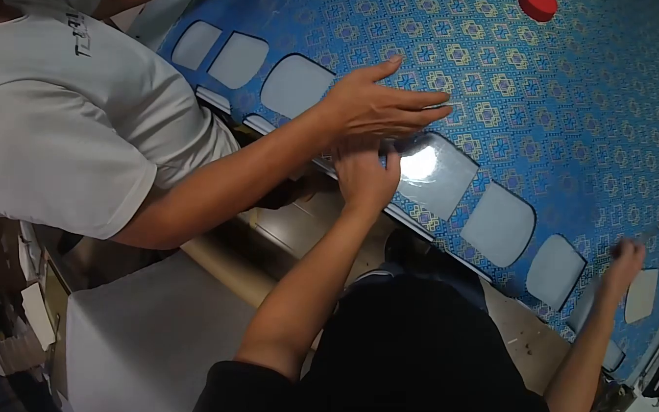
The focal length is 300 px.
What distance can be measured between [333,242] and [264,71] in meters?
0.369

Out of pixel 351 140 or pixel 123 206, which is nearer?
pixel 123 206

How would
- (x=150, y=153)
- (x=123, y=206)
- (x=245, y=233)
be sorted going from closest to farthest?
1. (x=123, y=206)
2. (x=150, y=153)
3. (x=245, y=233)

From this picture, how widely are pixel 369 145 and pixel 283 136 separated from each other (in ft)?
0.563

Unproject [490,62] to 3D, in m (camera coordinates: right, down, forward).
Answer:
(0.302, -0.273, 0.463)

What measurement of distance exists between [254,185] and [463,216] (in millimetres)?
346

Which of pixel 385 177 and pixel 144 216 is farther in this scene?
pixel 385 177

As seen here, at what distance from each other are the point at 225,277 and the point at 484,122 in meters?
1.328

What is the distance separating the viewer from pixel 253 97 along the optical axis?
55.9 centimetres

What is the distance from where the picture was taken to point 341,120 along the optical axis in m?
0.370

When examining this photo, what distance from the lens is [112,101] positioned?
0.296 metres

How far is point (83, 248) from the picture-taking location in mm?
1385

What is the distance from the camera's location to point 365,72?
36.3 cm

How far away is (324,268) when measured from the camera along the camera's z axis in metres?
0.405

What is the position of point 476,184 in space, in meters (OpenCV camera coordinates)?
(0.256, -0.038, 0.481)

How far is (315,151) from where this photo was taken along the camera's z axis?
37.6 cm

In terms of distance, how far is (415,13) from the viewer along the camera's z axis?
19.19 inches

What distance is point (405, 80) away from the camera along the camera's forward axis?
50.0cm

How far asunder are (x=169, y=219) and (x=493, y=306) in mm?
1491

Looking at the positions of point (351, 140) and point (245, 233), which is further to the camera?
point (245, 233)

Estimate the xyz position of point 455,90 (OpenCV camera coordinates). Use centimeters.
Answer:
(22.7, -20.8, 48.0)

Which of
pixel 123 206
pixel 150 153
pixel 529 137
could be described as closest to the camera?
pixel 123 206

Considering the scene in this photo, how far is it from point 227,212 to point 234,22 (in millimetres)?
485
